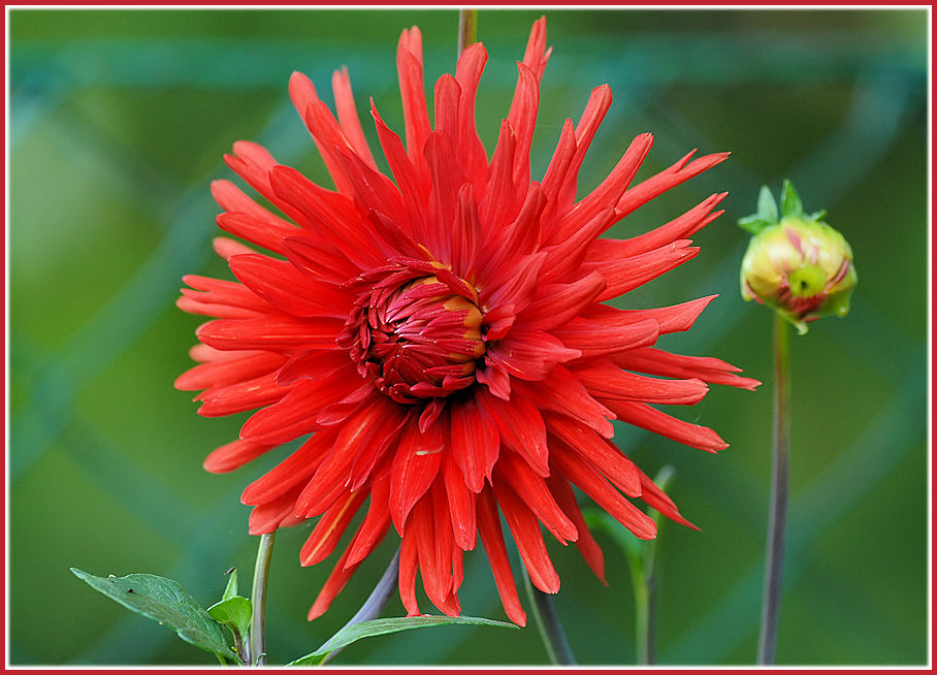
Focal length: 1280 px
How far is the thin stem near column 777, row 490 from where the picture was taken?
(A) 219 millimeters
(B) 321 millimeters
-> (B) 321 millimeters
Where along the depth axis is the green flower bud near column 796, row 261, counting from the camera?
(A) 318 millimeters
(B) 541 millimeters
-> (A) 318 millimeters
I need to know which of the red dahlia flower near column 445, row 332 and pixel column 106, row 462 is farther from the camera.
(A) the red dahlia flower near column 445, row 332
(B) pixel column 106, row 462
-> (B) pixel column 106, row 462
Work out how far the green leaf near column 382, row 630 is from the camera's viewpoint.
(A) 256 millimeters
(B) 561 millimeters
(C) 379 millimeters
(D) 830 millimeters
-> (A) 256 millimeters
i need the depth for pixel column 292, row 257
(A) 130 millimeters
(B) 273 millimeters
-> (B) 273 millimeters
